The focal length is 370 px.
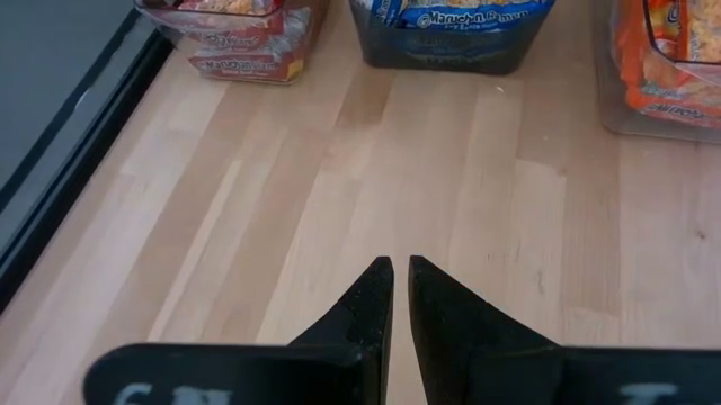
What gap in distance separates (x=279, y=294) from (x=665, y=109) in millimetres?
382

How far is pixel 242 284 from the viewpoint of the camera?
0.33 metres

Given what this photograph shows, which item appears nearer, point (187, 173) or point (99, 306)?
point (99, 306)

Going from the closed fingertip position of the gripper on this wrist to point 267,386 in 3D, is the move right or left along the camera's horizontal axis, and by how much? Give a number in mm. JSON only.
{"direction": "left", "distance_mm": 20}

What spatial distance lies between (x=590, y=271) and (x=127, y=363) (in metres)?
0.35

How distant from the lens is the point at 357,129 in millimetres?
393

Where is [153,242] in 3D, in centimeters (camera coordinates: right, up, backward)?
(-20.6, -3.5, -35.5)

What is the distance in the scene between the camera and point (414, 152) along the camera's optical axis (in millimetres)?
376

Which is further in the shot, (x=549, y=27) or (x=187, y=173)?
(x=549, y=27)

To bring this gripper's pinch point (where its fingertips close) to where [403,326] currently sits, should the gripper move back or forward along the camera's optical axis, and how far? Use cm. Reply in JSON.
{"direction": "forward", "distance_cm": 19.4}

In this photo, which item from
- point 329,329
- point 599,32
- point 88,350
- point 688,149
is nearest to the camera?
point 329,329

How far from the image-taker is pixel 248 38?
36.7 cm

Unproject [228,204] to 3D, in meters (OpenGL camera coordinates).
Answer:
(-0.137, 0.002, -0.366)

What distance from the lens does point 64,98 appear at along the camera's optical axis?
439mm

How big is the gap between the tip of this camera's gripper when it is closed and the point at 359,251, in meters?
0.23

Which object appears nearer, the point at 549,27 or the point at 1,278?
the point at 1,278

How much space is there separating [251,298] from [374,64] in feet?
0.96

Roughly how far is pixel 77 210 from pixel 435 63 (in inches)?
16.38

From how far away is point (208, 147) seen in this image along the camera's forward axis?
39.8cm

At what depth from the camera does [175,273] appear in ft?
1.11

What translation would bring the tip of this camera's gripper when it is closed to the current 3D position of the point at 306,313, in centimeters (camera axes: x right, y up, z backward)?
(-5.9, -7.3, -20.5)

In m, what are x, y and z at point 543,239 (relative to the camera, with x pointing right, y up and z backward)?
(0.161, -0.029, -0.326)

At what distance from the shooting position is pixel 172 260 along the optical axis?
1.131 ft

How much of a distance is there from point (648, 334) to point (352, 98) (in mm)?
351

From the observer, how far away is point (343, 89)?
16.49 inches

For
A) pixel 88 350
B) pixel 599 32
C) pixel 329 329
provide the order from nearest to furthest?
pixel 329 329 < pixel 88 350 < pixel 599 32

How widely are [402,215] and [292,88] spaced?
20.6 cm
